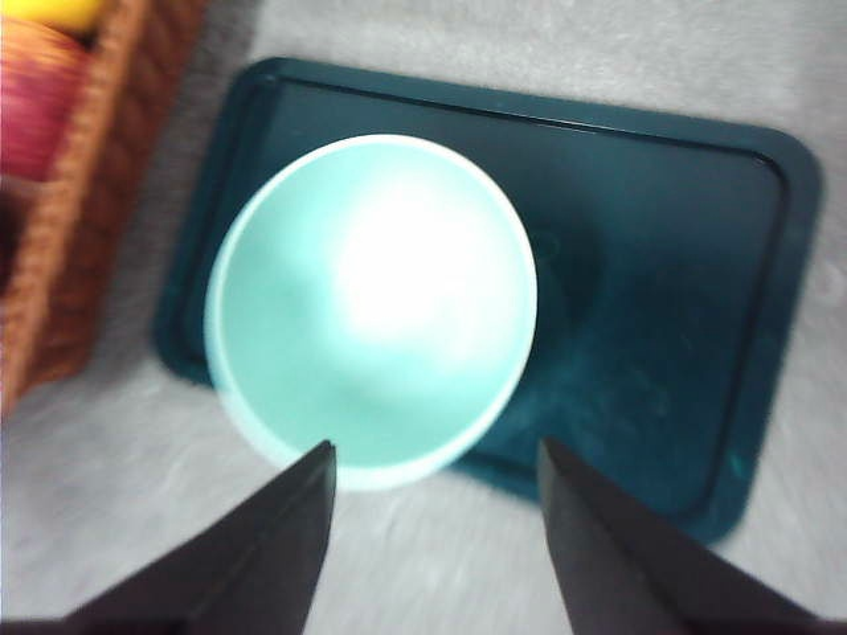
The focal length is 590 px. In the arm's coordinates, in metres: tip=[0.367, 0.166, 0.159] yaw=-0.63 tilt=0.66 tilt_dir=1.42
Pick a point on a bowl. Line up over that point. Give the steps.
Bowl: pixel (372, 304)
Going straight down, the gripper lands at: (538, 451)
Offset right in the picture ~ -0.069 m
Offset up in the picture ~ 0.062 m
Picture right, in the arm's axes = (cos(yaw), sin(yaw)) = (cos(-0.63), sin(-0.63)) = (0.808, -0.589)
Picture up, in the arm's axes = (-sin(yaw), cos(yaw)) = (0.589, 0.808)
Move = offset right * picture right + offset up * picture up = -0.069 * (0.808, -0.589) + 0.062 * (0.589, 0.808) = (-0.019, 0.091) m
New position = tip + move = (0.367, 0.166) + (-0.019, 0.091) = (0.348, 0.257) m
Length of the move = sqrt((-0.019)**2 + 0.091**2) = 0.093 m
Lined up already (within 0.02 m)? 0.093 >= 0.02, so no
